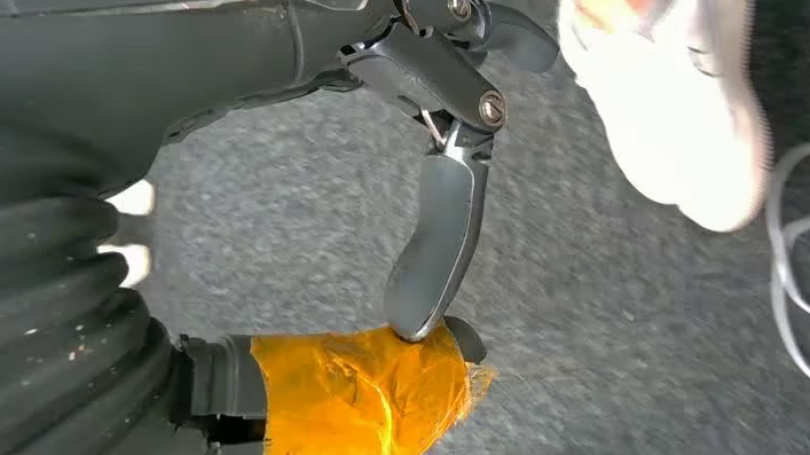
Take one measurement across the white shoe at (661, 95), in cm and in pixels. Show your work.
Real span ≈ 15.6 cm
Edges: (595, 103), (751, 85)
Span in pixels = √((751 - 595)² + (103 - 85)²) = 157 px
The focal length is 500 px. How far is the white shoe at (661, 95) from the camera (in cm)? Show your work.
Distance = focal length · real span / span in pixels = 500 · 15.6 / 157 = 49.7 cm
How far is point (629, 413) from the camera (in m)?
0.62
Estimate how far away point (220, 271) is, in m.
1.02
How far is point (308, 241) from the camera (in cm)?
92.1
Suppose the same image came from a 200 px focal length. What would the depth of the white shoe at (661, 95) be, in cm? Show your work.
Distance = focal length · real span / span in pixels = 200 · 15.6 / 157 = 19.9 cm
